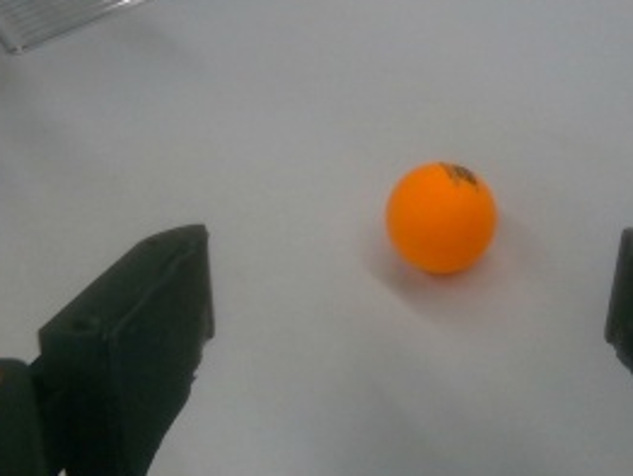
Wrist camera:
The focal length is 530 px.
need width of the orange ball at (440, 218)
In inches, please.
around 1.5 inches
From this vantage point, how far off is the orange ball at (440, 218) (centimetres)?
around 17.6 centimetres
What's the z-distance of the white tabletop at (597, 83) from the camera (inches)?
around 10.7 inches
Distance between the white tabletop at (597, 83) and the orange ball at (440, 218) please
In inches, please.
around 6.1 inches
